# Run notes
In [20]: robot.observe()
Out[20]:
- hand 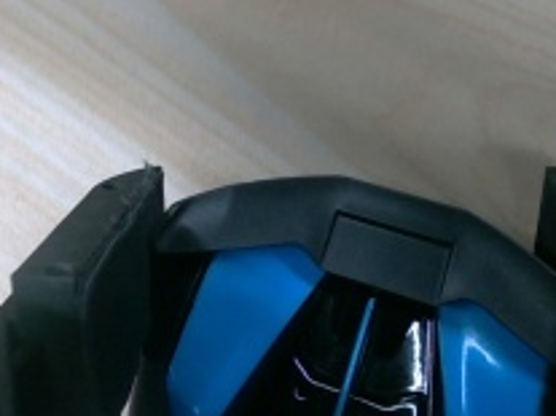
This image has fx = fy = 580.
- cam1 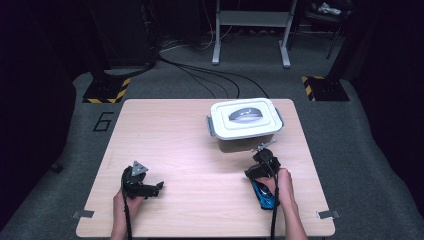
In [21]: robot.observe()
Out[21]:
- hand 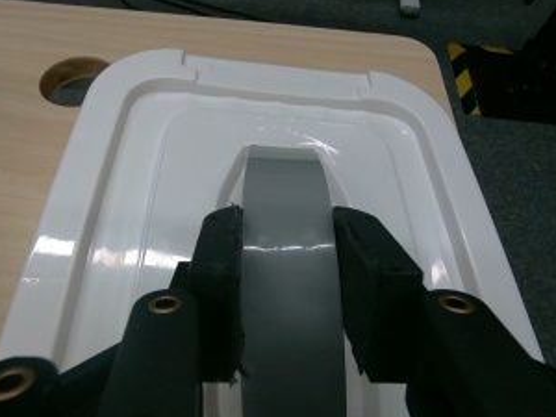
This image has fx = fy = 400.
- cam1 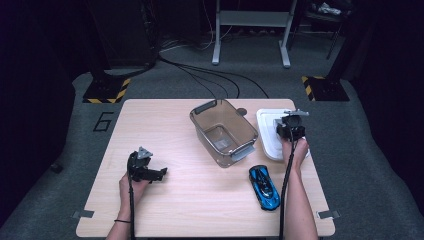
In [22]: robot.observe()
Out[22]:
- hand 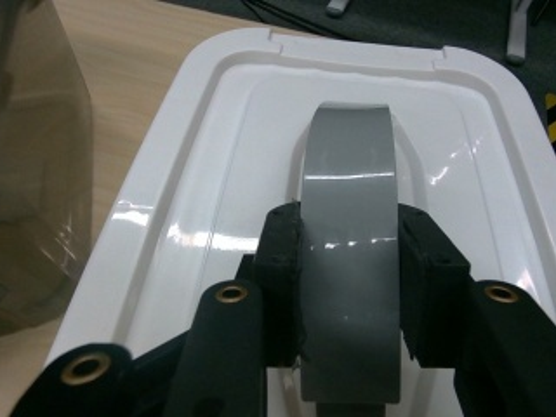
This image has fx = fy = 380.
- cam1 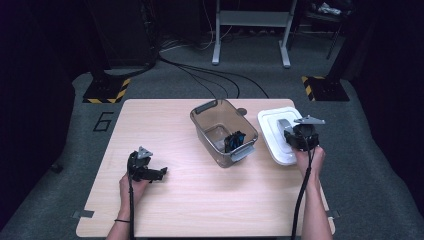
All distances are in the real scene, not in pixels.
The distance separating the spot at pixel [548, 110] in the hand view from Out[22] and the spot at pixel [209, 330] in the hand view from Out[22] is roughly 62.3 inches.
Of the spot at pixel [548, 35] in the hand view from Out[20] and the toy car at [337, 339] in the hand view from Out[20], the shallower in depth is the toy car at [337, 339] in the hand view from Out[20].
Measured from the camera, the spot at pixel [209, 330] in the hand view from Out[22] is 2.5 inches away.
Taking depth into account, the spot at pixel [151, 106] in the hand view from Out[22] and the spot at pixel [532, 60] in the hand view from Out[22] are 65.2 inches apart.
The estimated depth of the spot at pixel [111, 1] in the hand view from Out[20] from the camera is 5.2 inches.
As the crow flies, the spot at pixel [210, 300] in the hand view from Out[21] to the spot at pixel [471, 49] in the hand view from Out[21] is 62.4 inches.
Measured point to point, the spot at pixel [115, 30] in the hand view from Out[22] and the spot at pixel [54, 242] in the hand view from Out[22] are 10.2 inches apart.
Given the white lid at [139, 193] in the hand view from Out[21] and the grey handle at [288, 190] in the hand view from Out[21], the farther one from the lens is the white lid.
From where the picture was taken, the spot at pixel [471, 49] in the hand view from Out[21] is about 55.1 inches away.
